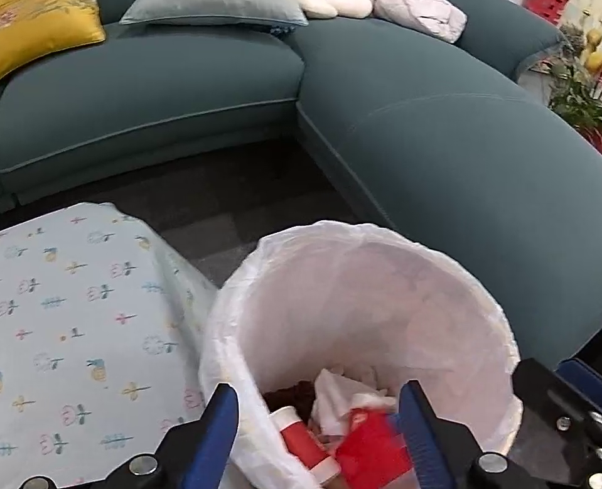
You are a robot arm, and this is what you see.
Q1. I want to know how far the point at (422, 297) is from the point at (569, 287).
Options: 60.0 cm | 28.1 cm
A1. 28.1 cm

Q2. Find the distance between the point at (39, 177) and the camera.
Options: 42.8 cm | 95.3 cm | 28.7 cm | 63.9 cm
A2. 63.9 cm

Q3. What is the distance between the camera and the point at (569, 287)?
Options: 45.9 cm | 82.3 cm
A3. 45.9 cm

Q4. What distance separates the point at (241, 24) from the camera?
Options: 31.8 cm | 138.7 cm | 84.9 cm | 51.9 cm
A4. 84.9 cm

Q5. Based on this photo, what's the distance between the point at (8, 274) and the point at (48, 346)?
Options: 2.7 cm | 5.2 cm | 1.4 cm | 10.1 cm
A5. 10.1 cm

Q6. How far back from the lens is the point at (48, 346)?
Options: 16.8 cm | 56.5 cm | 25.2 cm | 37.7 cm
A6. 25.2 cm

